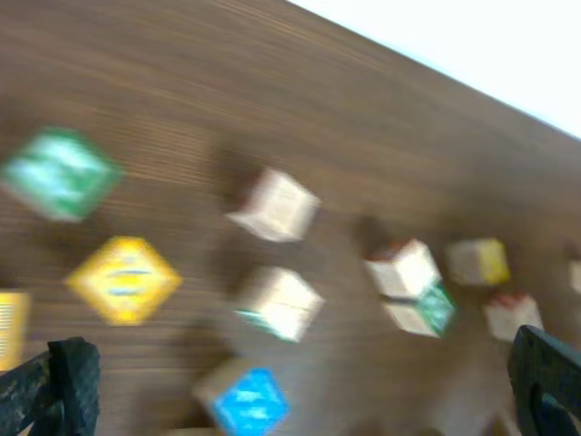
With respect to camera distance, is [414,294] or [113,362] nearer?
[113,362]

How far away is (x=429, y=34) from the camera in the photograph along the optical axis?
0.327 meters

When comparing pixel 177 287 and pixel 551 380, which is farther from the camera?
pixel 177 287

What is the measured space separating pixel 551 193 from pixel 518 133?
8.4 cm

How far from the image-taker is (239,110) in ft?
0.850

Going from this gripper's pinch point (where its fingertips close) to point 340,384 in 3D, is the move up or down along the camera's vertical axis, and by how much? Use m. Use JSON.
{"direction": "down", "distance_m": 0.081}

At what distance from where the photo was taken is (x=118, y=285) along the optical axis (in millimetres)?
180

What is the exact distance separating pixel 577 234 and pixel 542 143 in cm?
12.0

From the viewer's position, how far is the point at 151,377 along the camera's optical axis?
8.27 inches

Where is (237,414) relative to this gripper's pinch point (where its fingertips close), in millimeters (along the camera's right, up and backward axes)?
(-26, -67, -106)

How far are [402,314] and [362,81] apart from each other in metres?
0.187

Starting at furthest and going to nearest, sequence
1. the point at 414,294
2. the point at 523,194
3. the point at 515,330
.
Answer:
the point at 523,194
the point at 515,330
the point at 414,294

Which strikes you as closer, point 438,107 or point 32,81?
point 32,81

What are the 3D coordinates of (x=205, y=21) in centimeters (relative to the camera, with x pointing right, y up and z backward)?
(-5.6, 12.8, -25.5)

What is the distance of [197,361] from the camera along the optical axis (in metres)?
0.224

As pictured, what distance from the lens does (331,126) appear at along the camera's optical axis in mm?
297

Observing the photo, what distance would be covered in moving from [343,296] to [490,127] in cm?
25.8

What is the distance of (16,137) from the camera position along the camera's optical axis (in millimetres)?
193

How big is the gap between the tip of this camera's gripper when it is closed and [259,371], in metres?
0.127

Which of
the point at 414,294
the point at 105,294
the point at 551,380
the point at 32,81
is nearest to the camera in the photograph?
the point at 551,380

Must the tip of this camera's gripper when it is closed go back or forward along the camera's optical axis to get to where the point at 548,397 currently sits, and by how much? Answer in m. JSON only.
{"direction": "back", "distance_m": 0.020}

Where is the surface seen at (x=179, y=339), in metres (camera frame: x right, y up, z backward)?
(-0.062, -0.068, -0.220)

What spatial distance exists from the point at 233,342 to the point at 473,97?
1.107 ft

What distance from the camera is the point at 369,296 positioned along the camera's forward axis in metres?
0.295

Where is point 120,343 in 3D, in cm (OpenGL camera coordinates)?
(-8.9, -6.6, -20.4)

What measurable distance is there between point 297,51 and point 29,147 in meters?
0.187

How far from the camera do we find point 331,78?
0.994ft
